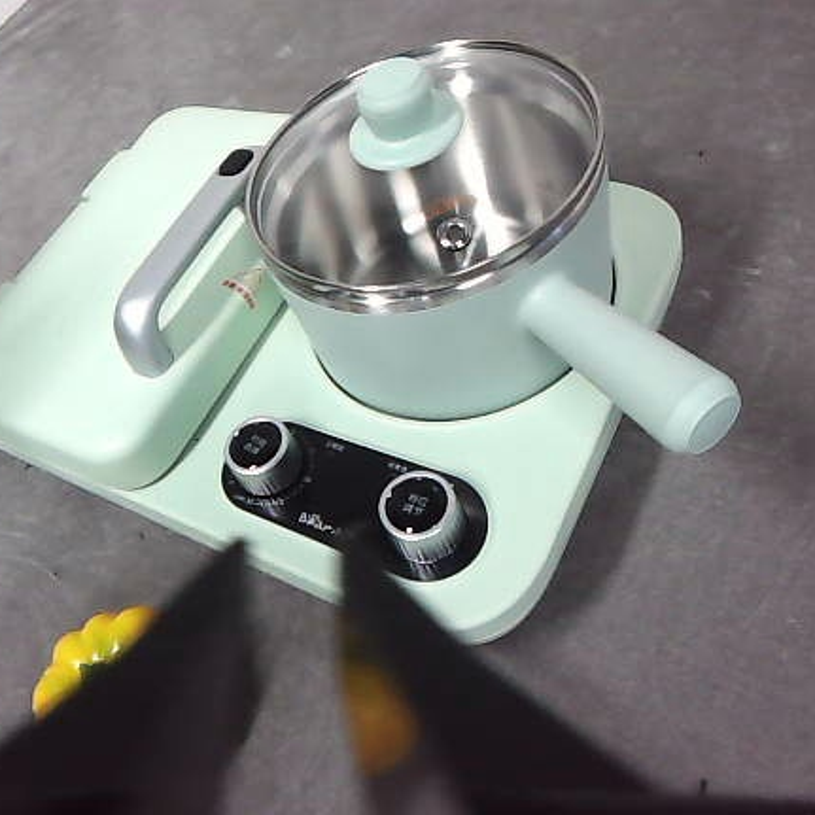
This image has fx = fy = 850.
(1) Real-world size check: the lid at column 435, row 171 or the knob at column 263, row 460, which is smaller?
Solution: knob
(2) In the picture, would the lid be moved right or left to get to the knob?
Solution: left
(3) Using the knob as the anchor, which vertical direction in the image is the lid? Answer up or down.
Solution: up
